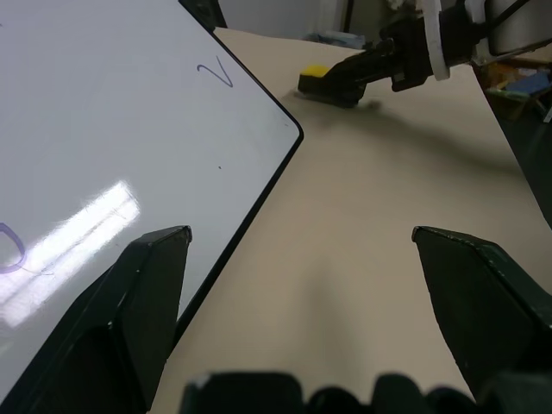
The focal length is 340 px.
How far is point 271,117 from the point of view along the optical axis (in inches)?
10.37

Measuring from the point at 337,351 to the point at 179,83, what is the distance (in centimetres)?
17.1

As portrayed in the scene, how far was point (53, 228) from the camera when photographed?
0.12 meters

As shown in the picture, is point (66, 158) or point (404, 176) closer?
point (66, 158)

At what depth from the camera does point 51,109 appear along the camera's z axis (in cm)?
14.1

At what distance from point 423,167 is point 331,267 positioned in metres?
0.15

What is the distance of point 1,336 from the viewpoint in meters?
0.10

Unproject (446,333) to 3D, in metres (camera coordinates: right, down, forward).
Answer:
(0.043, 0.032, 0.085)

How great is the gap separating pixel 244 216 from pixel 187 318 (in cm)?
7.0

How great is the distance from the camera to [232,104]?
233 mm

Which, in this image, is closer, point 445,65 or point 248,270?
point 248,270

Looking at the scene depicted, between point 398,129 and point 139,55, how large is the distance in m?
0.24

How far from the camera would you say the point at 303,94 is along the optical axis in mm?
379

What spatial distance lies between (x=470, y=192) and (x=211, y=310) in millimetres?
216

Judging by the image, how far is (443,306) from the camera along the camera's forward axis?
0.284ft

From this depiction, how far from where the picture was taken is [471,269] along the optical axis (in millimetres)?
75

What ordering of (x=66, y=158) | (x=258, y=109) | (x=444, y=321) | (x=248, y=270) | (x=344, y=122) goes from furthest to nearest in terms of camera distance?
(x=344, y=122), (x=258, y=109), (x=248, y=270), (x=66, y=158), (x=444, y=321)

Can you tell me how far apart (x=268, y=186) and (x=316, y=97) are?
178 millimetres

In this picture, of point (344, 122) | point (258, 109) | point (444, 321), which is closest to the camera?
point (444, 321)

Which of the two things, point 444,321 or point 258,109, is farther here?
point 258,109

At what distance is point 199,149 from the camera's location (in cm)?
19.3

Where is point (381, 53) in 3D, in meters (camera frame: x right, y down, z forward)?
(0.094, -0.139, 0.299)

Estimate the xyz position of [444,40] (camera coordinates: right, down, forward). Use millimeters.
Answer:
(137, -137, 272)
